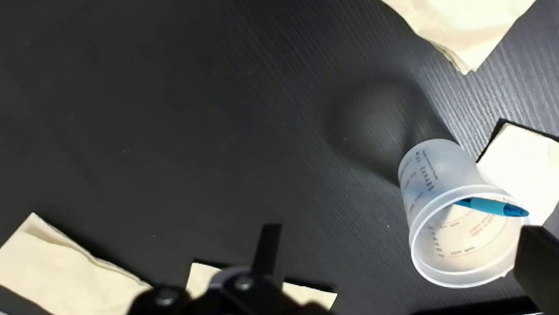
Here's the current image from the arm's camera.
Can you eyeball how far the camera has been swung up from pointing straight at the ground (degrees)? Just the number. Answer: 29
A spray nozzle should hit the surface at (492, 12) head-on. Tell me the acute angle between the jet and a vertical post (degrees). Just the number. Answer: 13
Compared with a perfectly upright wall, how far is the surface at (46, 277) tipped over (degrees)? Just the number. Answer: 88
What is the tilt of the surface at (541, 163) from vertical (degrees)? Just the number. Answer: 89
